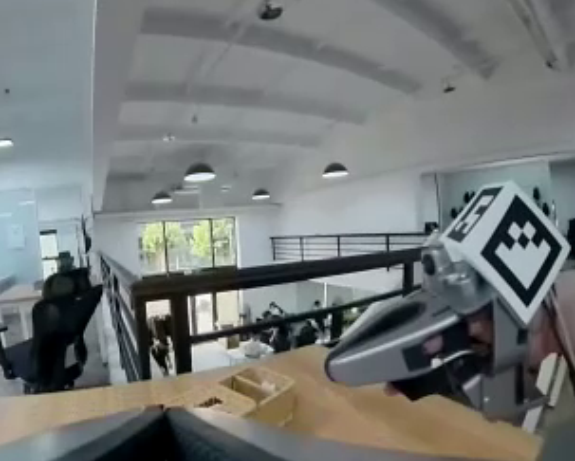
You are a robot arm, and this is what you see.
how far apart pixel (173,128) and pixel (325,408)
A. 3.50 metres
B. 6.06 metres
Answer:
B
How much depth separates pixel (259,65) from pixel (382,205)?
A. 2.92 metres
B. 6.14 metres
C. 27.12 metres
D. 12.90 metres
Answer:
A
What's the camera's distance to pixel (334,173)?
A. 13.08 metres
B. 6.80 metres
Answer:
B
